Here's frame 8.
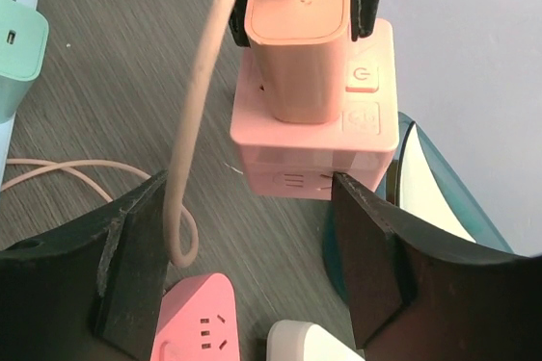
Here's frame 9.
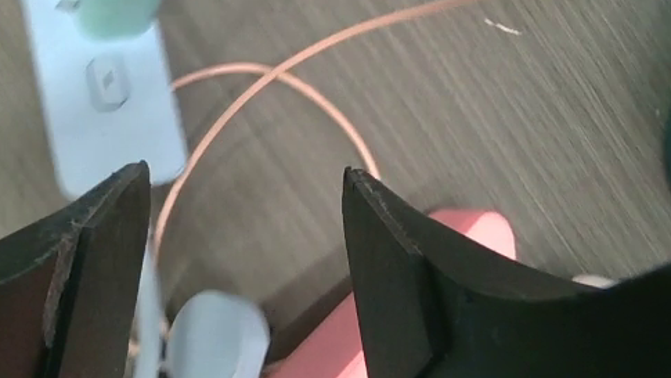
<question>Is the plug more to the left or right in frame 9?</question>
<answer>left</answer>
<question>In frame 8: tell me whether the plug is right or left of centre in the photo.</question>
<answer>left</answer>
